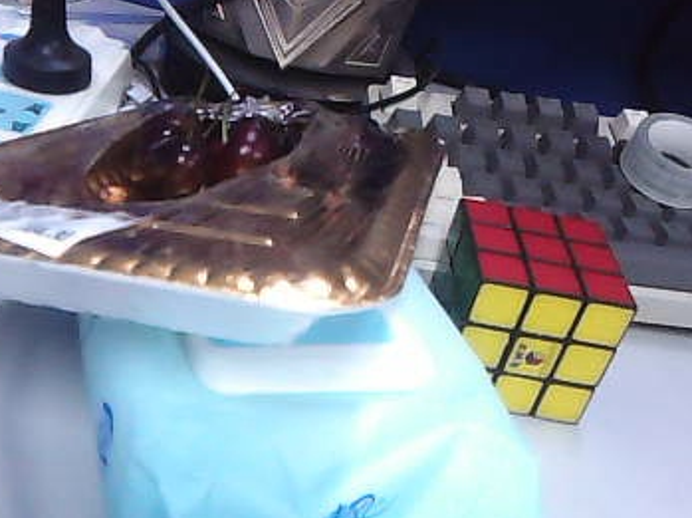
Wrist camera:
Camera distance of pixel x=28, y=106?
383 mm.
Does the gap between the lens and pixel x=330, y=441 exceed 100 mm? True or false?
True.
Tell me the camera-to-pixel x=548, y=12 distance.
568 mm.
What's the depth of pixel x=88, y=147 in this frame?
291 mm.
